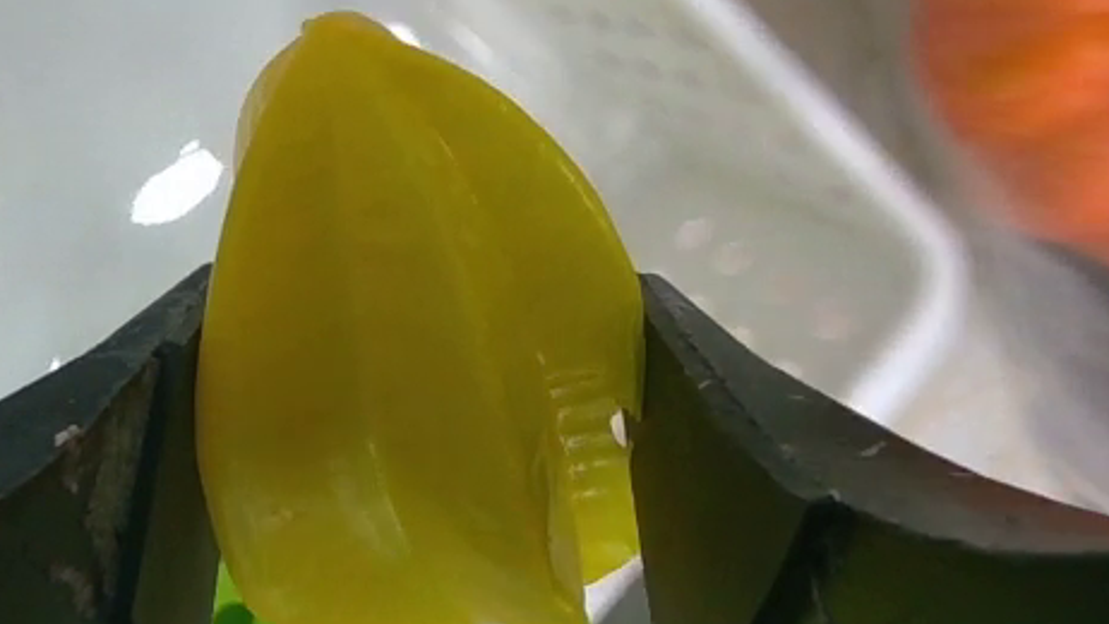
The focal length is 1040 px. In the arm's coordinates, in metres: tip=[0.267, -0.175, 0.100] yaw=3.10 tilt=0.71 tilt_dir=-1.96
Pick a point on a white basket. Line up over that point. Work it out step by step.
White basket: at (642, 25)
Going straight down, the gripper lands at: (427, 300)
Gap right in the image ≈ 0.075 m
Gap up in the image ≈ 0.032 m
Image right, in the arm's axes = (cos(yaw), sin(yaw)) = (cos(3.10), sin(3.10)) = (-0.999, 0.042)
Image up, in the arm's axes = (-sin(yaw), cos(yaw)) = (-0.042, -0.999)
Move = gap right × image right + gap up × image up = 0.075 × (-0.999, 0.042) + 0.032 × (-0.042, -0.999) = (-0.076, -0.029) m
Goal = tip + move = (0.267, -0.175) + (-0.076, -0.029) = (0.191, -0.204) m
Distance to move = √((-0.076)² + (-0.029)²) = 0.081 m
Lined up before moving (within 0.02 m)? 0.081 ≥ 0.02, so no
